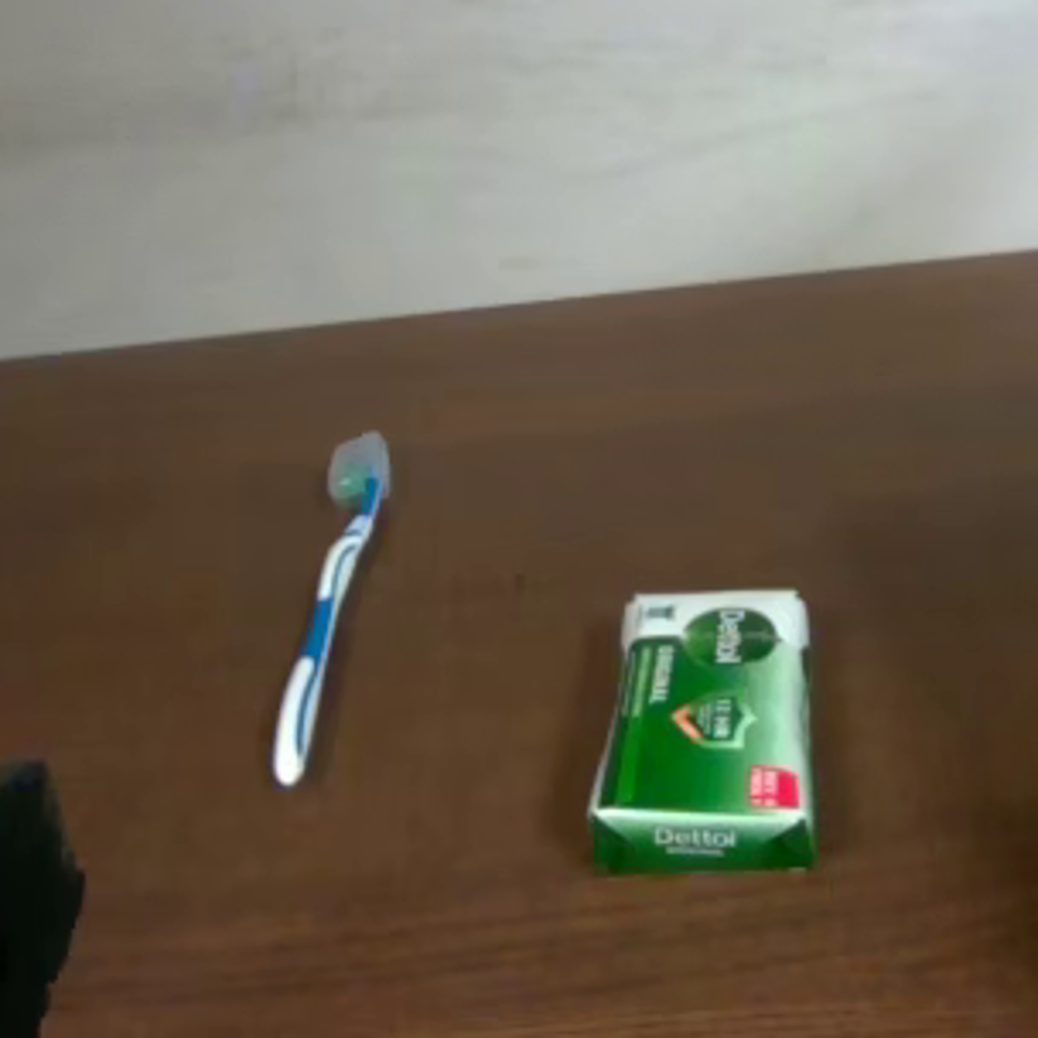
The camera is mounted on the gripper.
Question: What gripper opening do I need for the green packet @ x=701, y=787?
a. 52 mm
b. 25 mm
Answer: a

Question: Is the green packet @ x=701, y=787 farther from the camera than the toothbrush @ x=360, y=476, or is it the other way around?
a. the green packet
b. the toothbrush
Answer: b

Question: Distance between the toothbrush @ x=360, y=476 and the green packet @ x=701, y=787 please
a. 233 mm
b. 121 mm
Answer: a

